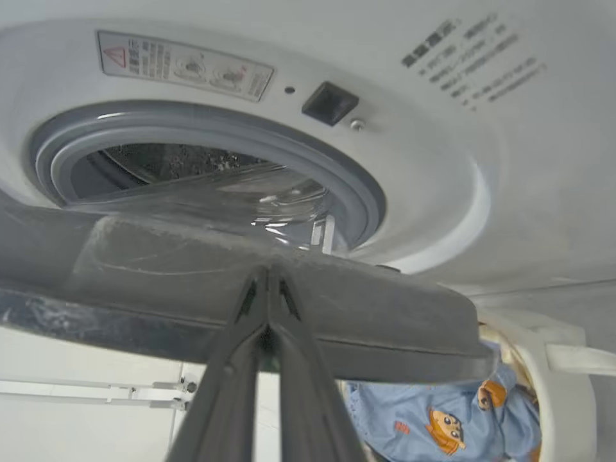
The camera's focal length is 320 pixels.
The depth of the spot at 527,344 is 37.7 centimetres.
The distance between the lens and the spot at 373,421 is 43.3 centimetres.
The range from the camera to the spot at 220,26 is 11.2 centimetres.
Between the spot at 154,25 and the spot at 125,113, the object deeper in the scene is the spot at 125,113.
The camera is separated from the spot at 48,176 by 25.2 centimetres.
